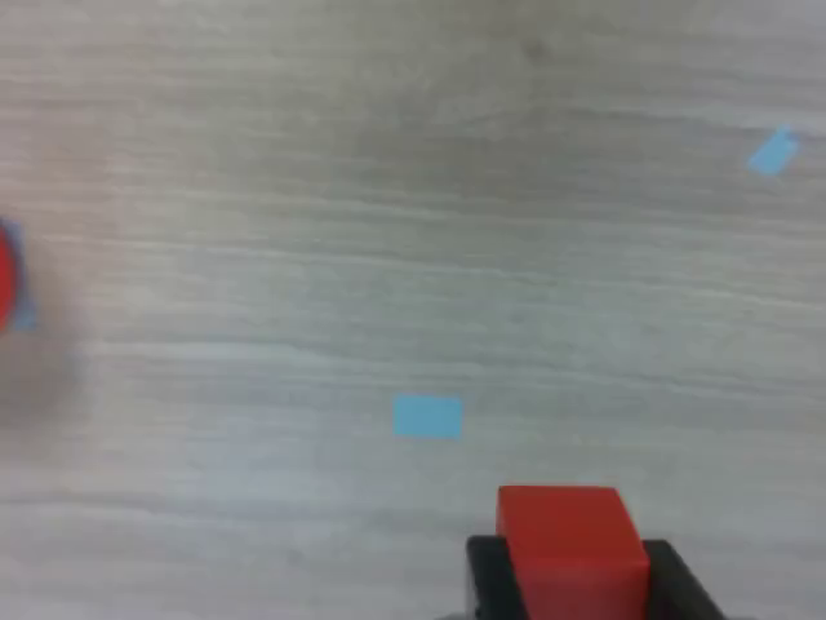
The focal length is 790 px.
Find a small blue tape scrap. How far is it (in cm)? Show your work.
Position in the image: (420, 416)
Endpoints: (393, 415), (461, 418)
Span in pixels = sqrt((461 - 393)**2 + (418 - 415)**2) = 68 px
Actual span ~ 2.8 cm
Depth = focal length * actual span / span in pixels = 790 * 2.8 / 68 = 32.5 cm
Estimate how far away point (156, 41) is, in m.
0.259
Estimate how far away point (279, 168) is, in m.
0.276
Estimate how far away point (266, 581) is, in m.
0.359
